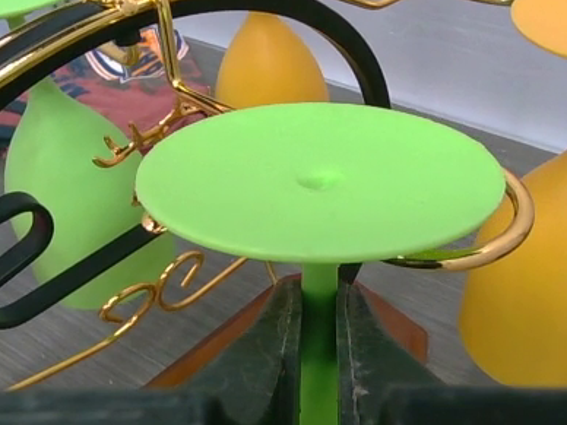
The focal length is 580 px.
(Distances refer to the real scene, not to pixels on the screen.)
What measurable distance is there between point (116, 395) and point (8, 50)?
0.15m

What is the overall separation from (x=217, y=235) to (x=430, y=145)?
0.06 metres

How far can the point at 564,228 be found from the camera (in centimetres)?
22.1

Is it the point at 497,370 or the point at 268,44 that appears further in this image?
the point at 268,44

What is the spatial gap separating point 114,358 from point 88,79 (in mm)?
384

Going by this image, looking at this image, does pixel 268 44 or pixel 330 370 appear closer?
pixel 330 370

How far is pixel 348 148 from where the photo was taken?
128mm

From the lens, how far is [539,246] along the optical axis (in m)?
0.22

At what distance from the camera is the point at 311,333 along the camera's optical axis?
0.405ft

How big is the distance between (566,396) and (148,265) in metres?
0.32

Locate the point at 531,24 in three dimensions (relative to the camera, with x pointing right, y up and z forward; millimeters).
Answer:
(82, 63, 186)

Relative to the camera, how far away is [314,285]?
0.12 metres

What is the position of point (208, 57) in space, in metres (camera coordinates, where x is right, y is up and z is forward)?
(-0.092, 0.192, 0.725)

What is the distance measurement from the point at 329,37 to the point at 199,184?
0.510 ft

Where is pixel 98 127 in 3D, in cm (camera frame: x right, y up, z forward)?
(-9.3, 4.3, 30.0)

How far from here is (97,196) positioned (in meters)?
0.30

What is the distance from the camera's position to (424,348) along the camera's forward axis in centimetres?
39.7

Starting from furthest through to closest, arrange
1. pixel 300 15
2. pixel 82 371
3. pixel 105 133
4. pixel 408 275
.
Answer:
1. pixel 408 275
2. pixel 82 371
3. pixel 105 133
4. pixel 300 15

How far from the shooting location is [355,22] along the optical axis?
2.029 feet

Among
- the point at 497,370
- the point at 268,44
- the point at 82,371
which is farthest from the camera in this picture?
the point at 82,371

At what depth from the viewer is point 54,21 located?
165mm

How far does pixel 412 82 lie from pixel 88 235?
1.401 ft

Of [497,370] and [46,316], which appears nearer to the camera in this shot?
[497,370]
